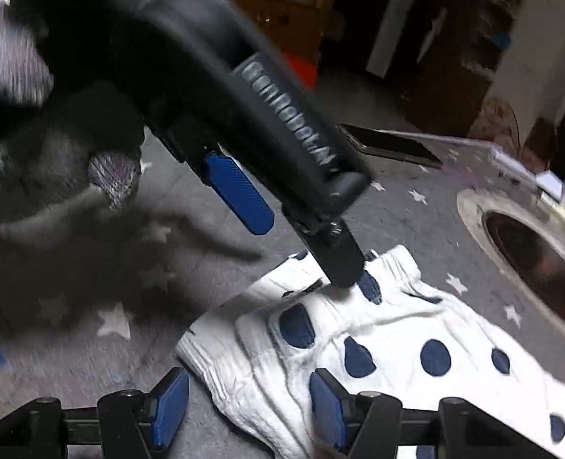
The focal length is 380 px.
From the lens, the spot at (440, 429) is about 7.5 centimetres away.
Of the spot at (386, 376) and the spot at (311, 18), the lower depth value goes to the spot at (386, 376).
The spot at (228, 48) has a depth from the camera of 9.1 centimetres.
The spot at (146, 224) sits 25.2 centimetres from the camera.
Relative to the camera, the spot at (493, 29) sits at a depth of 317.6 centimetres.
The spot at (517, 17) is at a depth of 314.1 centimetres.
